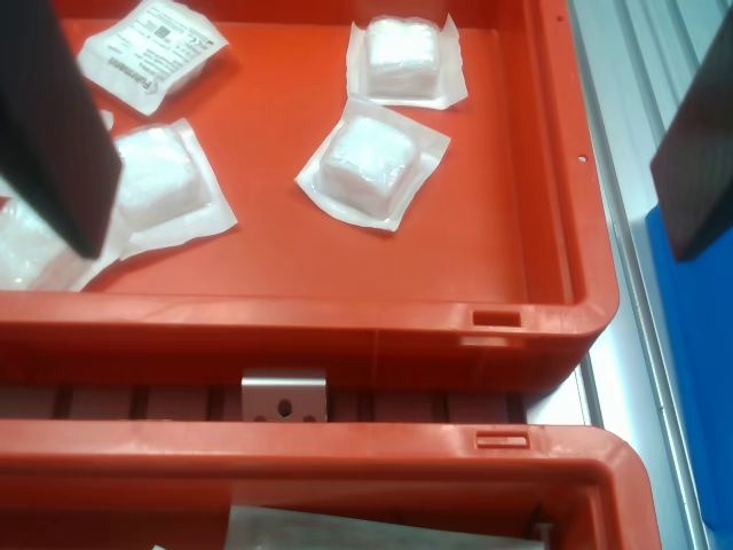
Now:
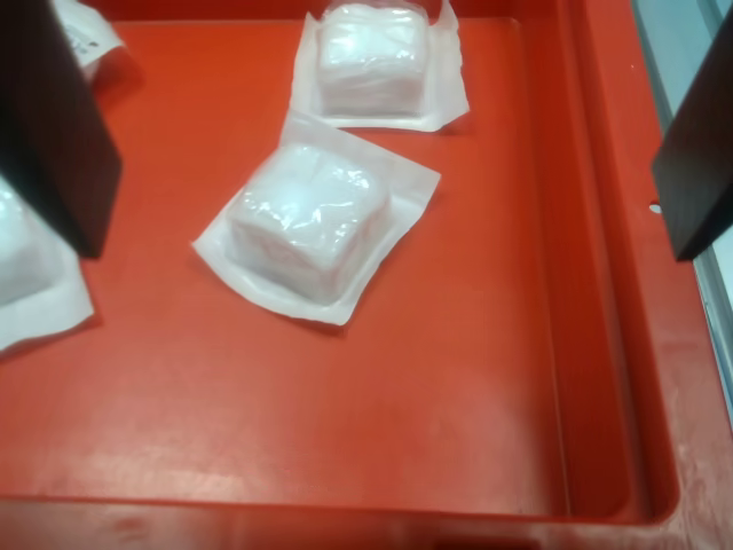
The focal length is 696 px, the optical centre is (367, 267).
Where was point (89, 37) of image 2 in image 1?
[207, 37]
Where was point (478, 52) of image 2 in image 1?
[470, 54]
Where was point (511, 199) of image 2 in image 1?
[495, 155]
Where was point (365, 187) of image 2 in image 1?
[408, 145]
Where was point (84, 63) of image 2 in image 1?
[206, 56]
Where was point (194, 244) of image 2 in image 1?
[296, 181]
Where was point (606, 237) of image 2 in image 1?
[555, 175]
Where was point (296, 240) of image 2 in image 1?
[368, 177]
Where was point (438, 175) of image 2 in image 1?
[448, 139]
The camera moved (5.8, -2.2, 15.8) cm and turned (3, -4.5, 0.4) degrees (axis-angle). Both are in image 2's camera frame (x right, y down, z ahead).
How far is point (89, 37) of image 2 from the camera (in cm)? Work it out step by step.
In image 1: (207, 37)
Lens distortion: small
Without the rotation = (207, 37) rotated by (-3, 4.5, -0.4) degrees = (264, 81)
Parallax in x = 264 − 89 = 175 px
Pixels from centre = 264 − 367 = -103 px
Depth = (focal length × move right − pixels from centre × move ahead) / parallax = (696 × 5.8 − (-103) × 15.8) / 175 = (4036.8 − (-1627.4)) / 175 = 5664.2 / 175 = 32.4 cm
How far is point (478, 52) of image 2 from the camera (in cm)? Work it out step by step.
In image 1: (470, 54)
Lens distortion: small
Without the rotation = (470, 54) rotated by (-3, 4.5, -0.4) degrees = (523, 90)
Parallax in x = 523 − 478 = 45 px
Pixels from centre = 523 − 367 = 156 px
Depth = (focal length × move right − pixels from centre × move ahead) / parallax = (696 × 5.8 − 156 × 15.8) / 45 = (4036.8 − 2464.8) / 45 = 1572 / 45 = 34.9 cm
